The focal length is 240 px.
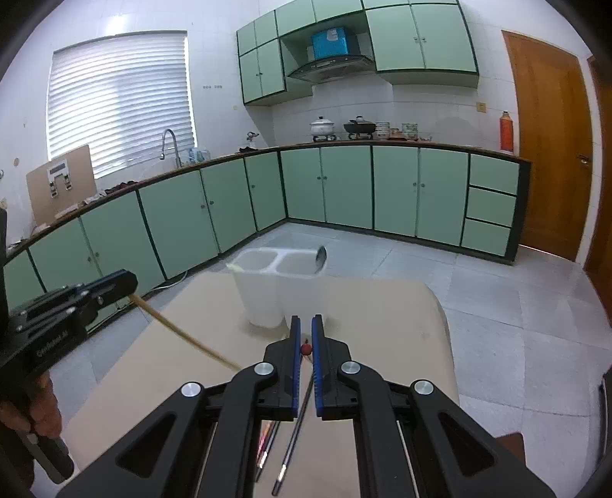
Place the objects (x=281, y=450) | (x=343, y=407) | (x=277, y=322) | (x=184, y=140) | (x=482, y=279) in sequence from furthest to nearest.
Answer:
(x=184, y=140) > (x=482, y=279) > (x=277, y=322) > (x=281, y=450) > (x=343, y=407)

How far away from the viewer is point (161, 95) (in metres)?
1.538

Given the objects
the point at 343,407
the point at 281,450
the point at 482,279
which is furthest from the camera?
the point at 482,279

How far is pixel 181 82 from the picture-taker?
1.641 m

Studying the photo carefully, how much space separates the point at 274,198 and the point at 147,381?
211.7cm

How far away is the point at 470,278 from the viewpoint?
1239 millimetres

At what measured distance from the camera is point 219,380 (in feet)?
0.985

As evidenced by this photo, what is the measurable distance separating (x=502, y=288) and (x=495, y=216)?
50.8 centimetres

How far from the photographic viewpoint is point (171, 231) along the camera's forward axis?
1.469 meters

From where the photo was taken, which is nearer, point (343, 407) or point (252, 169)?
point (343, 407)

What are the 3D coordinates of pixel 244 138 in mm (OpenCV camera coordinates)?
(-700, -1262, 2430)

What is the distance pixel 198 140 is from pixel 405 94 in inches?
79.59

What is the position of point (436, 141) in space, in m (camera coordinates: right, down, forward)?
(1.163, -0.977, 1.729)

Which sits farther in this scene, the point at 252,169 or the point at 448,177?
the point at 252,169

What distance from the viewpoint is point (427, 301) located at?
412 millimetres

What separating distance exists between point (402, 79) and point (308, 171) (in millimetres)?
1227

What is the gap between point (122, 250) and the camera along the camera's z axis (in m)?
1.195

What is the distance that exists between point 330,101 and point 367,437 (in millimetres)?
2686

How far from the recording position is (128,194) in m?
1.165

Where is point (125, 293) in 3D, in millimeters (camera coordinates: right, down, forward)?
(-138, 32, 139)

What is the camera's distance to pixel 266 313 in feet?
1.266

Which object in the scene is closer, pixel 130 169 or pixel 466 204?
pixel 466 204

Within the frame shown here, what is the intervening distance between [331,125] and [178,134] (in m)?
1.461
